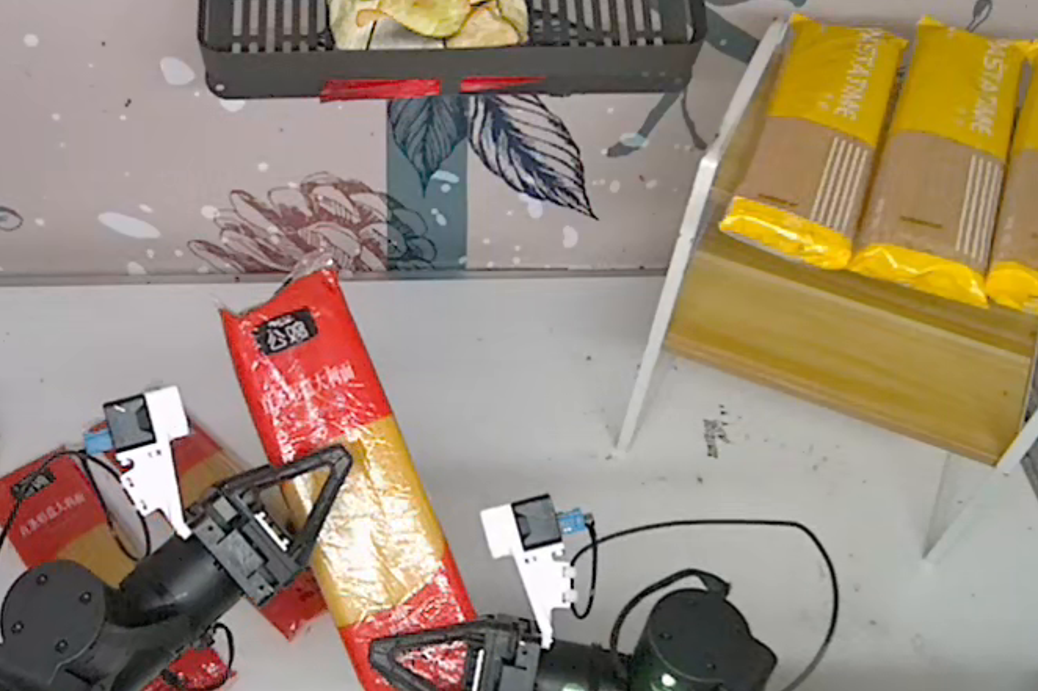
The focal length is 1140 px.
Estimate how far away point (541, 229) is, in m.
1.242
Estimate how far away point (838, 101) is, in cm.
85.4
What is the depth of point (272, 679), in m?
0.946
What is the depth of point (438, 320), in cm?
127.0
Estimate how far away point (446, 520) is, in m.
0.722
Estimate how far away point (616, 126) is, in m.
1.150
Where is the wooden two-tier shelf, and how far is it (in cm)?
(841, 337), 98.9 cm
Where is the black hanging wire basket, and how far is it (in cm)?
(620, 8), 96.2 cm
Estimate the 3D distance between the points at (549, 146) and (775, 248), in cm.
43.1
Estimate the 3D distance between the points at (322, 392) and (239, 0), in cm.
41.4
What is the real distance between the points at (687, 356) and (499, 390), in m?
0.231
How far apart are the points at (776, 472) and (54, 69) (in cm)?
78.9
